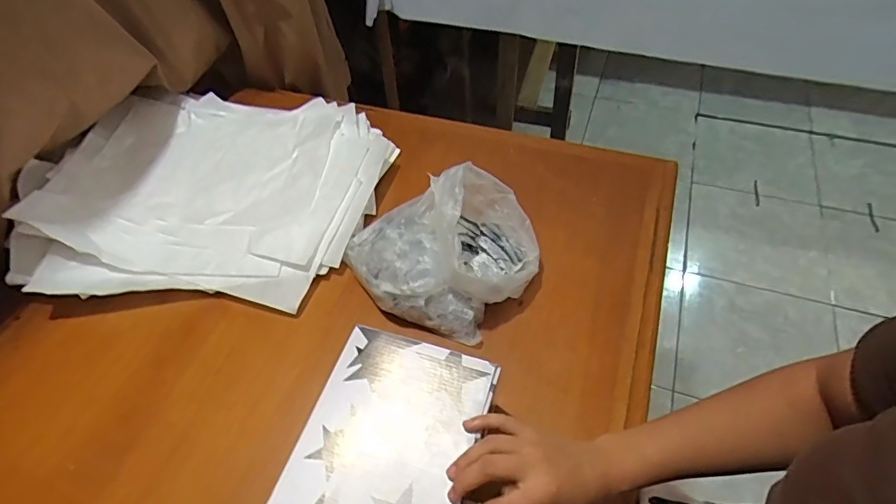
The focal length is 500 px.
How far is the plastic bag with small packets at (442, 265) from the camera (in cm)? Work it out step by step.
Edges: (376, 305), (514, 193)
True span ≈ 21.6 cm
Span in the image = √((514 − 376)² + (305 − 193)²) = 178 px
Distance from the camera = focal length × true span ÷ span in the image = 500 × 21.6 ÷ 178 = 60.7 cm
